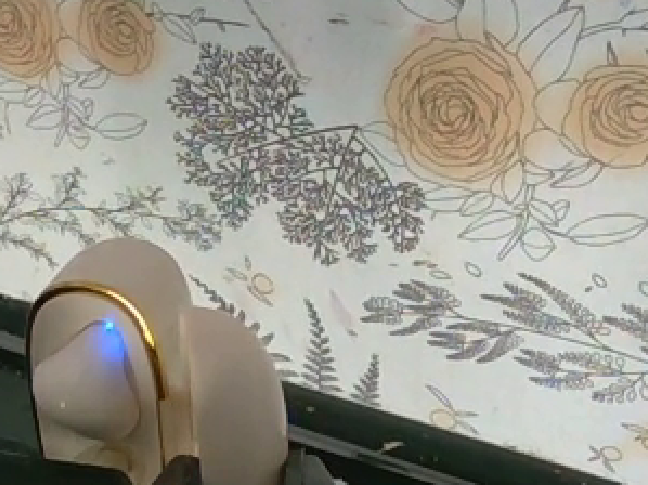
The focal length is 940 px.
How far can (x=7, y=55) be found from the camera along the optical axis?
30.8 cm

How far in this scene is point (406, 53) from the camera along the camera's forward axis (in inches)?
9.88

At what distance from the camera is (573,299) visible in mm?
264

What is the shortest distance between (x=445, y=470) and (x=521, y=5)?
16.4cm

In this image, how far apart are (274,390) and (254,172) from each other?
0.515 ft

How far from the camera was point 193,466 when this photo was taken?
128 mm

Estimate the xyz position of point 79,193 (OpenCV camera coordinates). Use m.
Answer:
(-0.085, -0.017, 0.323)

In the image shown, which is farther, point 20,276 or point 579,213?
point 20,276

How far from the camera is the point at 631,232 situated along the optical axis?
24.8 cm

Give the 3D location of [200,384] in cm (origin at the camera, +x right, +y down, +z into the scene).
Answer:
(-1.8, 2.1, 13.6)

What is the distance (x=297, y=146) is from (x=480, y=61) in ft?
0.196

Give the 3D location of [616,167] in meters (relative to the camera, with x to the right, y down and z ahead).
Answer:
(0.072, -0.018, 0.242)

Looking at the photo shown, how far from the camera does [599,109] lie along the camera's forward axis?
9.35 inches

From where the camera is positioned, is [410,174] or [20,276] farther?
[20,276]

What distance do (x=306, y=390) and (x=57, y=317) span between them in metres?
0.195

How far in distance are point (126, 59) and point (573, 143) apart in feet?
0.437

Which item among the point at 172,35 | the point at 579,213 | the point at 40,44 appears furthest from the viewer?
the point at 40,44

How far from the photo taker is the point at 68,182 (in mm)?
324

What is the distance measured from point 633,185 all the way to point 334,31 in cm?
8.6

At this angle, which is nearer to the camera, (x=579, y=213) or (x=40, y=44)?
(x=579, y=213)

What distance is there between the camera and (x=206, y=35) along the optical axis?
27.3 cm

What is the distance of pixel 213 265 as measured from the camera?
31.3 cm

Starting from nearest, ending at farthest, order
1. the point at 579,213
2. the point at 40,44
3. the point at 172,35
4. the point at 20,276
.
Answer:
the point at 579,213 → the point at 172,35 → the point at 40,44 → the point at 20,276
